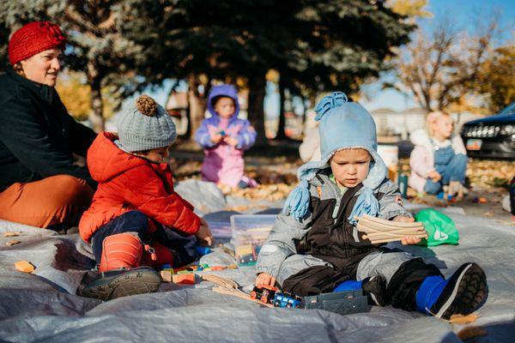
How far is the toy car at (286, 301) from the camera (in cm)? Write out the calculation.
Endpoints: (273, 298), (301, 304)
True size ≈ 13.1 cm
Apparent size = √((301 − 273)² + (304 − 298)²) = 29 px
Focal length ≈ 470 px
Distance from the camera = focal length × true size ÷ apparent size = 470 × 13.1 ÷ 29 = 212.3 cm
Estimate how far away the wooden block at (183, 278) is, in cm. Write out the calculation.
Endpoints: (171, 278), (195, 278)
True size ≈ 12.6 cm
Apparent size = 195 − 171 = 24 px
Distance from the camera = focal length × true size ÷ apparent size = 470 × 12.6 ÷ 24 = 246.8 cm
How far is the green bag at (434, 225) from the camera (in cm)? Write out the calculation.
Endpoints: (414, 214), (458, 244)
True size ≈ 35.7 cm
Apparent size = √((458 − 414)² + (244 − 214)²) = 53 px
Distance from the camera = focal length × true size ÷ apparent size = 470 × 35.7 ÷ 53 = 316.6 cm
